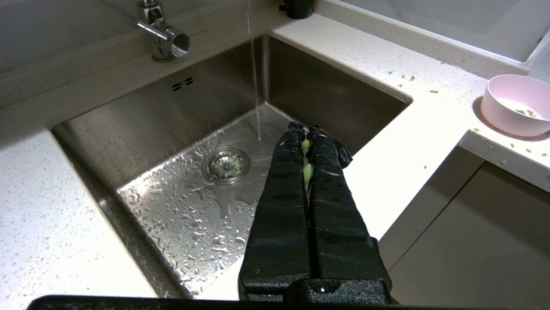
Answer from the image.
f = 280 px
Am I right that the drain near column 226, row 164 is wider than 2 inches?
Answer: yes
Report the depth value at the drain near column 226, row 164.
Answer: 27.4 inches
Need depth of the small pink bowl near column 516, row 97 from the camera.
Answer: 19.4 inches
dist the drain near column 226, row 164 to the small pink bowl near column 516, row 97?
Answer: 23.6 inches
